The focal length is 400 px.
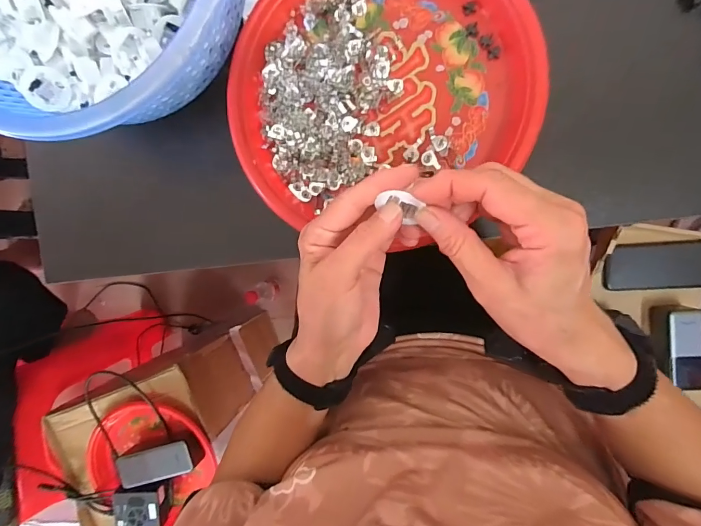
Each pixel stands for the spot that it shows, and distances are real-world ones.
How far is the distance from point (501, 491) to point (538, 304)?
13.6 cm

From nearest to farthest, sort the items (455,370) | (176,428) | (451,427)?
(451,427)
(455,370)
(176,428)

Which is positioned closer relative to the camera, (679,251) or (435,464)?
(435,464)

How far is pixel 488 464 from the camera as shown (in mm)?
278

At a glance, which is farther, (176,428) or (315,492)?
(176,428)

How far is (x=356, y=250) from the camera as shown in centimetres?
24.1

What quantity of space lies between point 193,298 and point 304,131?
0.89 meters

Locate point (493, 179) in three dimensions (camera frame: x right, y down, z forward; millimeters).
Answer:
(74, -43, 209)

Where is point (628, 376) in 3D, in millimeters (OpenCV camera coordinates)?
(165, 67, 242)

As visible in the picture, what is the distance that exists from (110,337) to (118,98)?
97.3 centimetres

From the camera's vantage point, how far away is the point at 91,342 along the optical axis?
3.222 ft

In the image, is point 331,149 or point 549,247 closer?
point 549,247

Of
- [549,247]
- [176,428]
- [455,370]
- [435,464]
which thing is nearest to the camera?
[549,247]

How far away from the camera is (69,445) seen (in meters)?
0.70

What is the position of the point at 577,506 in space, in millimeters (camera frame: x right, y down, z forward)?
(142, 153, 255)

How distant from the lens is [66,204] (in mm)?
406

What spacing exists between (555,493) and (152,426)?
64.3 cm

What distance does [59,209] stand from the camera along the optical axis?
0.40 m

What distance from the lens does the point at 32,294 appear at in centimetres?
81.5

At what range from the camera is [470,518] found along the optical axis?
25.1 centimetres

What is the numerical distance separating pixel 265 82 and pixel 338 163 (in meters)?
0.10

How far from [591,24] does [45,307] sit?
1061 mm

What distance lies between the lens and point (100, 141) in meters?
0.43
